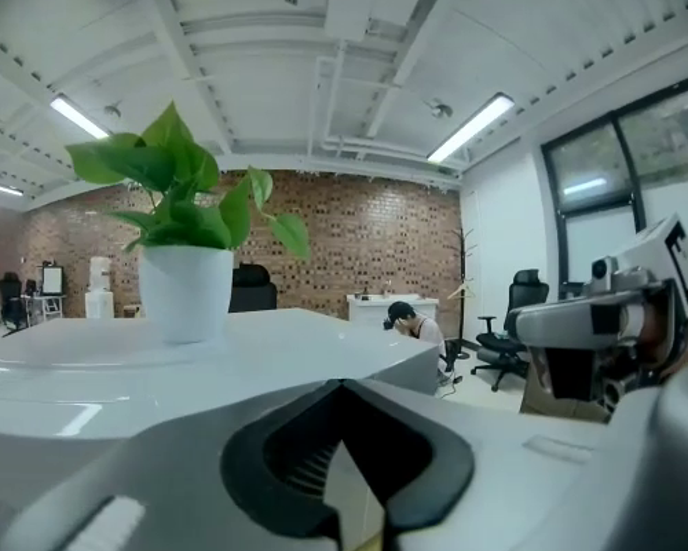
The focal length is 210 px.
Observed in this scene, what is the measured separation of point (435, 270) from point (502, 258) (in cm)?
93.7

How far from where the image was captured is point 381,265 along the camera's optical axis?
2.737 metres

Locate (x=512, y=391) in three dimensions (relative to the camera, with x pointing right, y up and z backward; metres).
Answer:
(1.576, -1.078, -1.453)

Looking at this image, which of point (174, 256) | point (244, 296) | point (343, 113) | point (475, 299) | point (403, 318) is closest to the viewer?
point (174, 256)

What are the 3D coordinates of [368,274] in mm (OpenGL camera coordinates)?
(314, 10, -2704)

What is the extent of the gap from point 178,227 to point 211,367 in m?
0.114

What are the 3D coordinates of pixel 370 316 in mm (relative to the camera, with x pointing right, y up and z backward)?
(301, -458, -2295)

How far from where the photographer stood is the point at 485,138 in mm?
2213

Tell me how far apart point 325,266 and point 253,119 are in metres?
2.026

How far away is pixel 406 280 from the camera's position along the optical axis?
9.171 ft

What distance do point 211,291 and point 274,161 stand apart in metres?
2.890

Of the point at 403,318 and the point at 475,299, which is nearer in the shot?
the point at 403,318

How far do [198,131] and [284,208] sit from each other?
1.565m

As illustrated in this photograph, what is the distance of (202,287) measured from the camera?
159mm

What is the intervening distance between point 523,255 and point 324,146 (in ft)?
8.775

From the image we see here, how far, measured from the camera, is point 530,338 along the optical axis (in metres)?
0.110

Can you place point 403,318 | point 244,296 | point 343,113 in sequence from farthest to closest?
point 343,113
point 403,318
point 244,296

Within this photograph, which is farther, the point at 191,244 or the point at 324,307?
the point at 324,307

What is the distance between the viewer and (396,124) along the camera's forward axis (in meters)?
2.206

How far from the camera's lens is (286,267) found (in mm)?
2516

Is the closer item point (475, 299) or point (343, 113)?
point (343, 113)

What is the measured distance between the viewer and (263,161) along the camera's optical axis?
2475 millimetres

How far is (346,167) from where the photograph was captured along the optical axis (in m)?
2.578
